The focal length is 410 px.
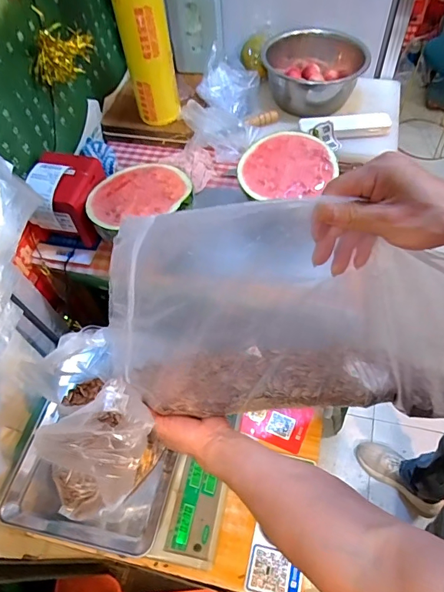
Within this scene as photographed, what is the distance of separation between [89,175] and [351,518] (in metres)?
0.699

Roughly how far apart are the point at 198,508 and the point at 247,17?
1.114m

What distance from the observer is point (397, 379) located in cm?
61.2

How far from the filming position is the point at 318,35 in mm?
1051

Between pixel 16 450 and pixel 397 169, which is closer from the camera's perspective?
pixel 397 169

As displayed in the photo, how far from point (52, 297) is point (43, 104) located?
37.4cm

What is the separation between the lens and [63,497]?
561 mm

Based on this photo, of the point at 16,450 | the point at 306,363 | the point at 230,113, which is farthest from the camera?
the point at 230,113

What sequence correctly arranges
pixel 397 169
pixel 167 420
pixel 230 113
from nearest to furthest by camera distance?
1. pixel 397 169
2. pixel 167 420
3. pixel 230 113

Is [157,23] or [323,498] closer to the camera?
[323,498]

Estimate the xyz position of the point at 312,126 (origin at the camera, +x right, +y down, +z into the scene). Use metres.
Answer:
(0.200, -0.362, 0.932)

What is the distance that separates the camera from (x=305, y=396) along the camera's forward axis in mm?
543

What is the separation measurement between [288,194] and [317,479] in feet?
1.695

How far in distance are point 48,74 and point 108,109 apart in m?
0.252

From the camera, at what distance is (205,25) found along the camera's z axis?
41.00 inches

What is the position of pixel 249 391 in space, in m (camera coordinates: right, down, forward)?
(0.037, 0.127, 0.522)

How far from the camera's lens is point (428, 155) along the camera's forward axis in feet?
7.334

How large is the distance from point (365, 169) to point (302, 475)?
0.963 feet

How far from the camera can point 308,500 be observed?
1.194 ft

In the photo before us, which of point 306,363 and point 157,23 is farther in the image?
point 157,23

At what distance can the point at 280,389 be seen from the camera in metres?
0.536

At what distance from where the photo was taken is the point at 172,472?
2.025 feet

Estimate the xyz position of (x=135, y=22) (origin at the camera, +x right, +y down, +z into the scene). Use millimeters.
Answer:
(-163, -515, 845)
